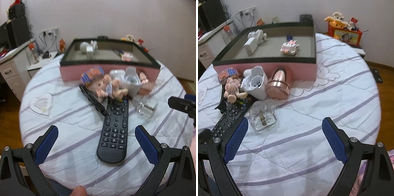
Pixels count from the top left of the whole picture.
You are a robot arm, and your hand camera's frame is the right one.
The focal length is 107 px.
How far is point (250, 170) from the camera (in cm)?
13.0
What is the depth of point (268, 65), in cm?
21.9
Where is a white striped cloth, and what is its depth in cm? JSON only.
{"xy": [320, 110], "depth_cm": 18.2}
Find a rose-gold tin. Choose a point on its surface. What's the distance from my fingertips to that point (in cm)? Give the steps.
Where the fingertips would meet: at (285, 119), depth ≈ 12.9 cm
Rose-gold tin: at (278, 84), depth ≈ 18.9 cm
Forward = object depth - fingertip depth = 18.9 - 12.9 = 6.0 cm
Right of the fingertips ≈ -1.1 cm
Down from the fingertips ≈ -4.7 cm
Total distance = √(forward² + right² + down²) = √(6.0² + (-1.1)² + (-4.7)²) = 7.7 cm
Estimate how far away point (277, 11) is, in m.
0.929
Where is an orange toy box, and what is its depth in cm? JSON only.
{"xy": [344, 34], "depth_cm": 77.8}
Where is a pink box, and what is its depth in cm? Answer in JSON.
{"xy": [304, 69], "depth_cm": 20.8}
